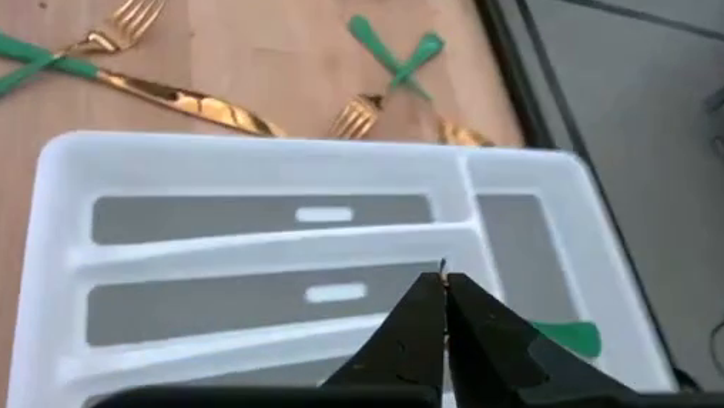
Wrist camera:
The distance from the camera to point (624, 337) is 340 mm.
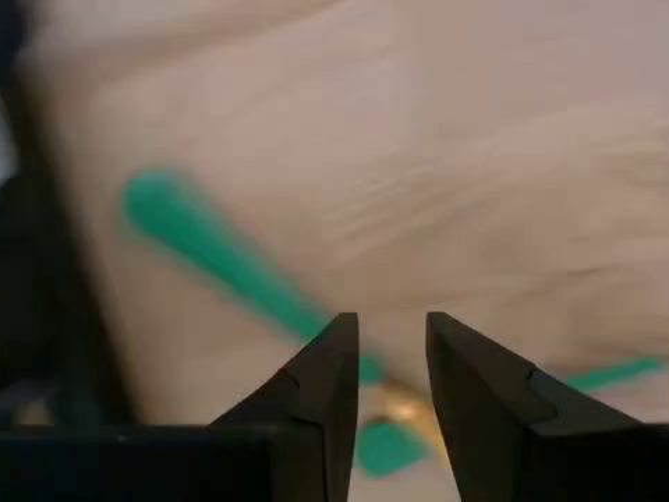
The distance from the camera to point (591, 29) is 123 mm.
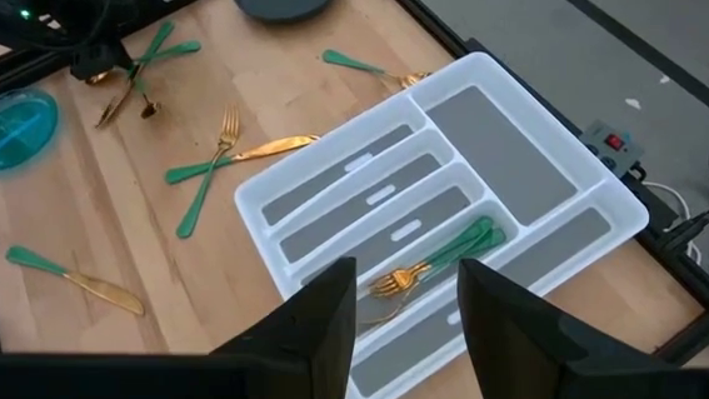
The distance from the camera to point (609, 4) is 1703 mm.
